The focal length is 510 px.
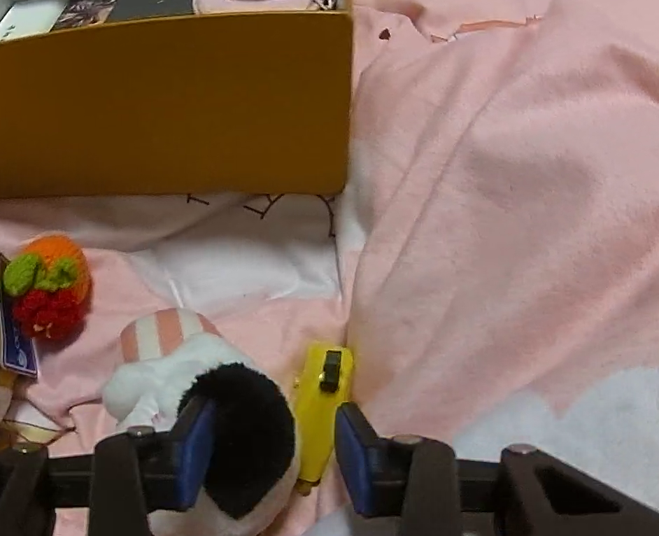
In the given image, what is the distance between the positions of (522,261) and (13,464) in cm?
16.1

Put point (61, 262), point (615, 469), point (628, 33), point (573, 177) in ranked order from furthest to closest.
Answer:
point (61, 262) → point (628, 33) → point (573, 177) → point (615, 469)

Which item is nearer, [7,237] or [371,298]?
[371,298]

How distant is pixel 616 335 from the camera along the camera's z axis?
131 millimetres

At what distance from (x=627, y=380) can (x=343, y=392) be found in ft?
0.397

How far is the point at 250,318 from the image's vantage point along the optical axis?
265 mm

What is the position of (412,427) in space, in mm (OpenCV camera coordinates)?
(29, 53, 169)

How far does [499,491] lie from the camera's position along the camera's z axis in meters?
0.083

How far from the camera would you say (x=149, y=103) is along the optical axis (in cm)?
23.4

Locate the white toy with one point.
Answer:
(250,437)

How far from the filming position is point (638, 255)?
5.79 inches

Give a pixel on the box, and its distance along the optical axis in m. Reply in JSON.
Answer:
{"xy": [118, 113], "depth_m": 0.238}

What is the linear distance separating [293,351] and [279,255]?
63mm

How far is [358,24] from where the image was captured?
0.358m

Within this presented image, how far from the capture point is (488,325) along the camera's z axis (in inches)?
6.82

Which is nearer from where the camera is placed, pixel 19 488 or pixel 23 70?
pixel 19 488

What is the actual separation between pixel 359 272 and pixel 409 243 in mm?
32

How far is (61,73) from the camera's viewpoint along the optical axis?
0.211m

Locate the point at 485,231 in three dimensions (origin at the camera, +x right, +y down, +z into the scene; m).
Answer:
(0.059, -0.014, 0.190)
